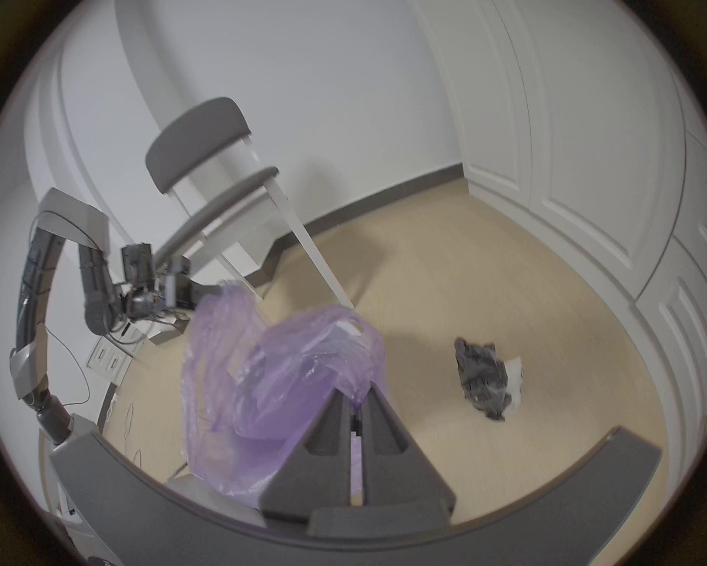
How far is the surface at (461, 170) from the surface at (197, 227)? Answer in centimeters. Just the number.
118.3
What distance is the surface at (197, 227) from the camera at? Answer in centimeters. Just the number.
28.4
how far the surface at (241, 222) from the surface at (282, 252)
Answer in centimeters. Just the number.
81.1
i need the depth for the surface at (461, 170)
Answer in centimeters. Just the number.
87.3
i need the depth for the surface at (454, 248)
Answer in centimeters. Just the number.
58.2
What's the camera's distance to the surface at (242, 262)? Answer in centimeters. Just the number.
84.1
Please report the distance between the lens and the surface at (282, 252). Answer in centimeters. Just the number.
111.3
